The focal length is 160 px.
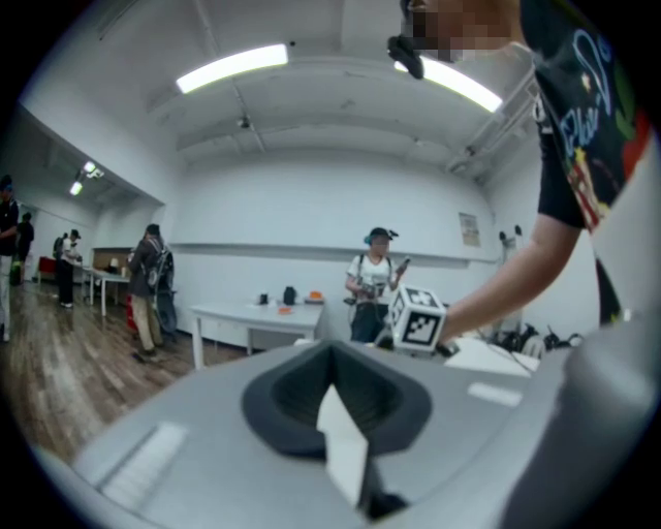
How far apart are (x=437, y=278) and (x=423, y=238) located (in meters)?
0.61

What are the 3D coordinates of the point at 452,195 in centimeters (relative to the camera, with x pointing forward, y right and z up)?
(206.6, 199.2, 112.7)

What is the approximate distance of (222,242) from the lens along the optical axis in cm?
191.7

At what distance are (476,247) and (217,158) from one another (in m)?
4.67

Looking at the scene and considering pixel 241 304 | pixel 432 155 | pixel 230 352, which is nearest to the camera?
pixel 241 304

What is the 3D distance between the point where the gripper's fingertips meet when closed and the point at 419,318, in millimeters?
155

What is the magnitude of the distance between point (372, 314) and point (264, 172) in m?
2.41

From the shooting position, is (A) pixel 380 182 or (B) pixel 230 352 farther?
(A) pixel 380 182

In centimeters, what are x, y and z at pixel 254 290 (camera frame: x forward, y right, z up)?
(194.5, -103.5, -35.9)

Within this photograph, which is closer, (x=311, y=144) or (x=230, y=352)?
(x=230, y=352)

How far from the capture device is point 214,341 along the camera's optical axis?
1811 millimetres

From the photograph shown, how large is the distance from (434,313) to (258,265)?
2121mm

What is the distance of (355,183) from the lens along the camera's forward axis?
203.8 cm

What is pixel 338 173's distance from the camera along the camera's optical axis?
2057 mm

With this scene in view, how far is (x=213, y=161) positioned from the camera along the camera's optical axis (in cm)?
209.3

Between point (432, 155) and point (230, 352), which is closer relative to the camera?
point (230, 352)

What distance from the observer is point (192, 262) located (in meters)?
1.97

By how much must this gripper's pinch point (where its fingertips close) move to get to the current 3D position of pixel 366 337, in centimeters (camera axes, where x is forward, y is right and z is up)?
(109.9, 27.7, -55.7)

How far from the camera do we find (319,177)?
6.705ft

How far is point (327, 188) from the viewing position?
79.55 inches

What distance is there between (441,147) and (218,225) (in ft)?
11.35

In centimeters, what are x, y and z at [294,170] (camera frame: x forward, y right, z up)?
(205.6, -54.3, 136.9)

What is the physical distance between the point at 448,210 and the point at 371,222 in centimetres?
134.0

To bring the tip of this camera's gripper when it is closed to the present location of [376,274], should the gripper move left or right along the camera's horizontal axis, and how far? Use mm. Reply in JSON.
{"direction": "right", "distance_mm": 390}

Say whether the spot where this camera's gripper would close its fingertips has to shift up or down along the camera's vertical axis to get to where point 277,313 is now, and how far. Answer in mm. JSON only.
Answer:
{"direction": "down", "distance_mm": 351}

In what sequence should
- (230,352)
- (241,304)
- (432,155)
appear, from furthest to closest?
(432,155), (230,352), (241,304)

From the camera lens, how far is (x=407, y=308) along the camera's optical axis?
0.21 metres
